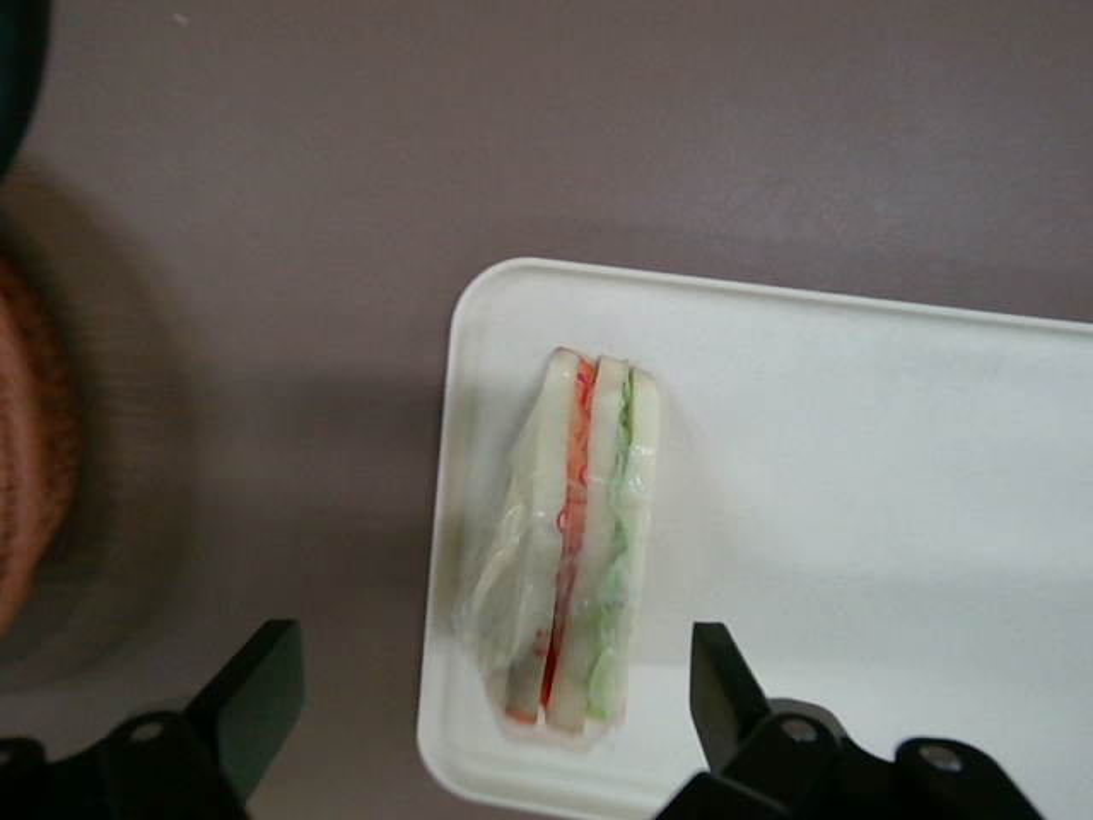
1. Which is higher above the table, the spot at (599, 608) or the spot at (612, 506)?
the spot at (599, 608)
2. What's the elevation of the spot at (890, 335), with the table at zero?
0 millimeters
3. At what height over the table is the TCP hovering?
143 millimeters
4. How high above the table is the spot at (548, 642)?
64 millimeters
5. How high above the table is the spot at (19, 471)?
58 millimeters
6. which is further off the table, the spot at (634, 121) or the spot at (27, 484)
the spot at (27, 484)
